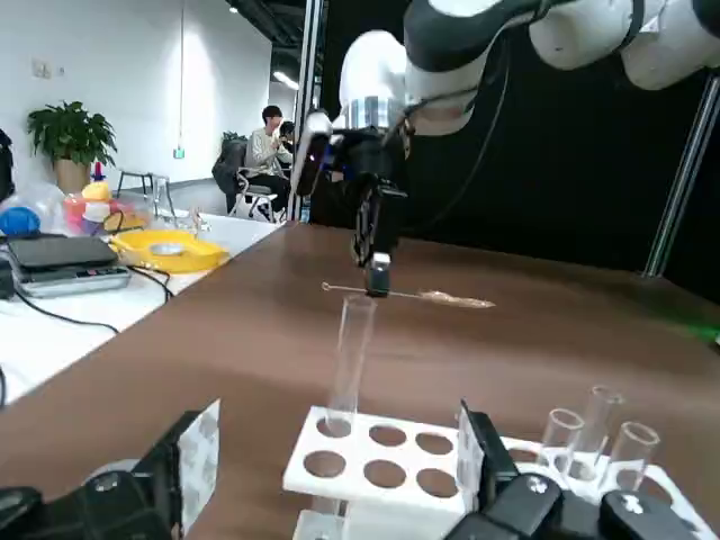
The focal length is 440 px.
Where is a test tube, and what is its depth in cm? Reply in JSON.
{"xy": [636, 443], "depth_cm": 20.3}
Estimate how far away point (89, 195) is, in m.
0.968
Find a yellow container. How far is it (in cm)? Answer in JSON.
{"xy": [200, 255], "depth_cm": 83.1}
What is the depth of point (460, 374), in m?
0.559
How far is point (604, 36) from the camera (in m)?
0.566
